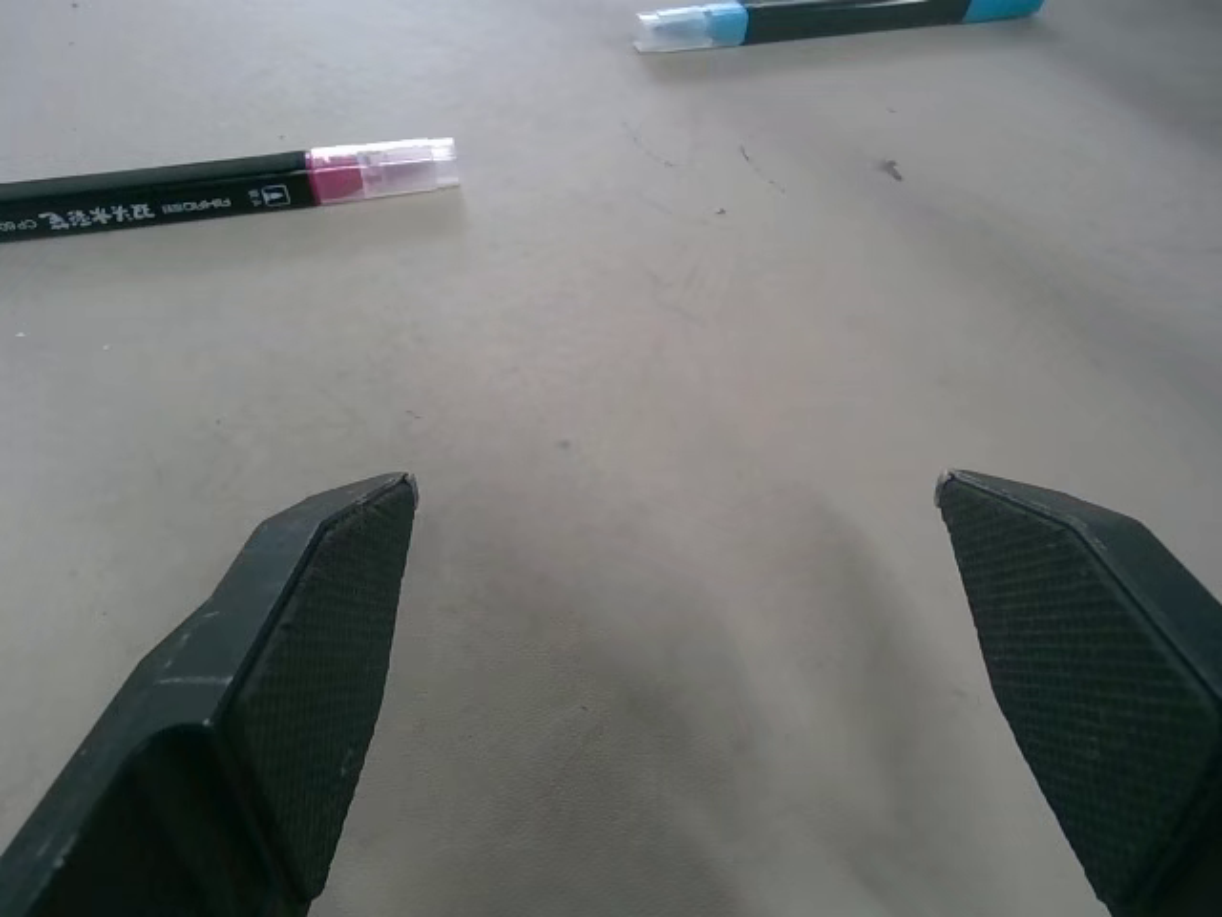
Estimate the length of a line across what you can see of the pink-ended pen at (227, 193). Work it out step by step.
True size: about 1.1 cm
Endpoints: (224, 160), (230, 215)
Apparent size = sqrt((230 - 224)^2 + (215 - 160)^2) = 55 px
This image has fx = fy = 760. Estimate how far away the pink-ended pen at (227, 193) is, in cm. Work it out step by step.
Depth = focal length * true size / apparent size = 760 * 1.1 / 55 = 15.2 cm
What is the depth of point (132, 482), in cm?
11.7
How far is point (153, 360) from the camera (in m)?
0.131
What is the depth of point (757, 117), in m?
0.194
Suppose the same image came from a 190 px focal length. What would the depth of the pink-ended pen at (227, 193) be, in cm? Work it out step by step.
Depth = focal length * true size / apparent size = 190 * 1.1 / 55 = 3.8 cm
